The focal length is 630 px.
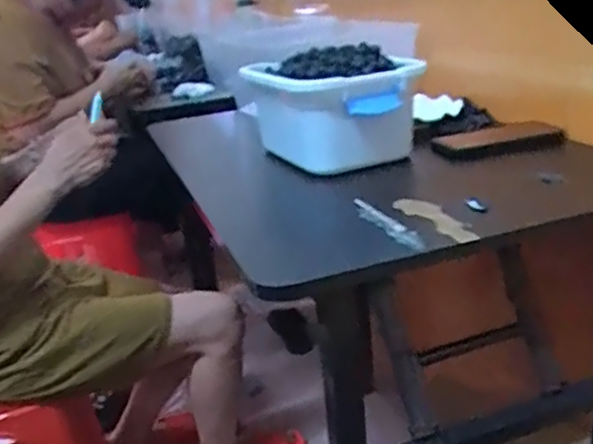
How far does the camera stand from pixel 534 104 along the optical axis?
41.25 inches

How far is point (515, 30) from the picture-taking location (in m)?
1.038

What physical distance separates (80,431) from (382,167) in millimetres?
1023

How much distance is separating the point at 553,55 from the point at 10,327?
37.60 inches

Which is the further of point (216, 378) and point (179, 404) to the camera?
point (179, 404)

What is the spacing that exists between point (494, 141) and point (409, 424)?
41.2 centimetres

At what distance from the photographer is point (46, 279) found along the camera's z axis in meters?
1.099

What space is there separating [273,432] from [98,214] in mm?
744

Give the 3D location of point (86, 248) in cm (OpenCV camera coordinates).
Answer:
(-70.7, 9.1, 211.6)

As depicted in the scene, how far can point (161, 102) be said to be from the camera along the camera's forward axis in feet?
5.059

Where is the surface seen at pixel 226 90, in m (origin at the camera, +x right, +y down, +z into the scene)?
(-0.186, -0.347, 1.655)

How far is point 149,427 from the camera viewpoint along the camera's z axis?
141.2cm

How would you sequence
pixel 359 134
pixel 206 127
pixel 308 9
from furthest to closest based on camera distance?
1. pixel 308 9
2. pixel 206 127
3. pixel 359 134

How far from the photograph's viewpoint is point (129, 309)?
1.080m

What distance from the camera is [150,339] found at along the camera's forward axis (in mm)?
1034

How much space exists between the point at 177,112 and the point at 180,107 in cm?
1.2

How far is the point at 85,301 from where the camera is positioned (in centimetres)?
104.0

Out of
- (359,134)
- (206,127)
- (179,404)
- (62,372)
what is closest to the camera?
(359,134)

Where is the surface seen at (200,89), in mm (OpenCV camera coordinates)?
(-240, -331, 1569)

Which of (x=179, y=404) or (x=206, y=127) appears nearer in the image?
(x=206, y=127)

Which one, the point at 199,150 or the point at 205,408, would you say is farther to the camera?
the point at 199,150

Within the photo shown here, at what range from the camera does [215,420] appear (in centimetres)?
126.2

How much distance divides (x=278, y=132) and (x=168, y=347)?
1.405 feet
